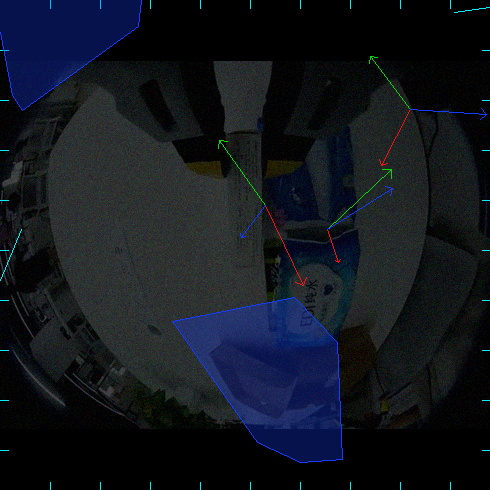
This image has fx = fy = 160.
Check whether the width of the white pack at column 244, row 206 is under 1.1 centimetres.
no
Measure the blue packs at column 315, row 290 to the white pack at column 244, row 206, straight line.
13.4 centimetres
